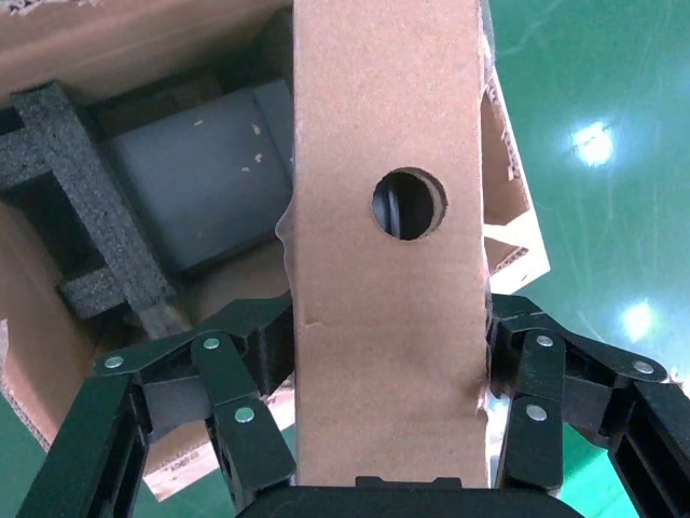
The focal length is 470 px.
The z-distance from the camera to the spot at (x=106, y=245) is 43.1cm.
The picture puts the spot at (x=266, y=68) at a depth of 57.1cm.
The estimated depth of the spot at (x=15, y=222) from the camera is 43.2cm.
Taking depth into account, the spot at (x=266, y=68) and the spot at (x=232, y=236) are 20.7cm apart.
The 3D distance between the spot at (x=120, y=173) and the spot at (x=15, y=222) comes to 11.7cm.
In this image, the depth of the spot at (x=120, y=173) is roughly 51.6cm.
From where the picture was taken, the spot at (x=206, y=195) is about 55.3cm away.
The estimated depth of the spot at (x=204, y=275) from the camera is 57.9cm.
